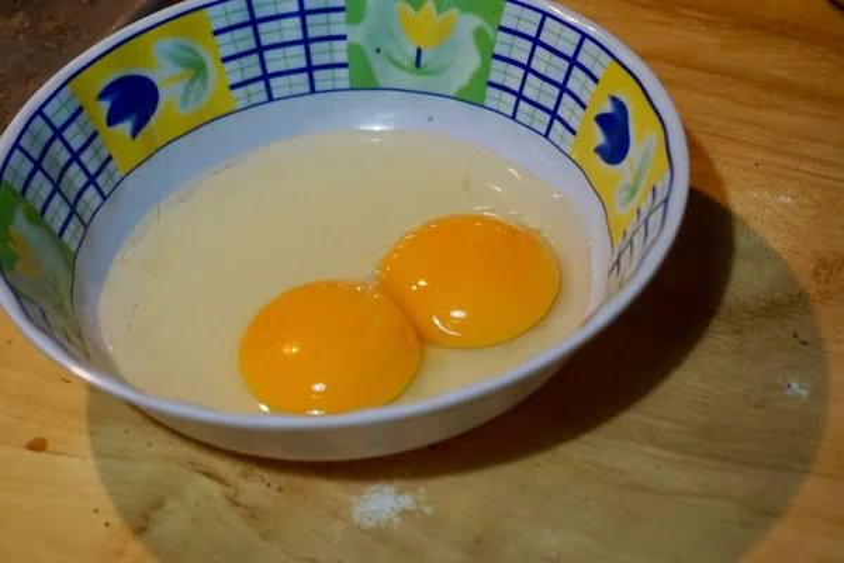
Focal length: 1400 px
**Question:** Determine the distance from the raw egg at <329, 349> to the double egg yolk at <397, 315>. In millimetres, please.
**Answer:** 19 mm

**Question:** Tell me how far into the scene the double egg yolk at <397, 315> sits, measured from the camera.
1. 318 mm
2. 520 mm
**Answer:** 1

**Question:** Pixel <312, 40> — depth?
1. 531 mm
2. 360 mm
3. 165 mm
4. 244 mm
**Answer:** 2

**Question:** Work out how far pixel <408, 313> is from the camera's viewpoint.
1. 324 mm
2. 224 mm
3. 106 mm
4. 154 mm
**Answer:** 1

**Question:** Could you tell me how far apart pixel <320, 262> and pixel <312, 40> really are?
1. 176 mm
2. 102 mm
3. 60 mm
4. 303 mm
**Answer:** 3

**Question:** Q: distance between pixel <357, 187> and pixel <408, 313>?
1. 50 mm
2. 73 mm
**Answer:** 1

**Question:** Let me know the depth of the raw egg at <329, 349>.
1. 145 mm
2. 308 mm
**Answer:** 2

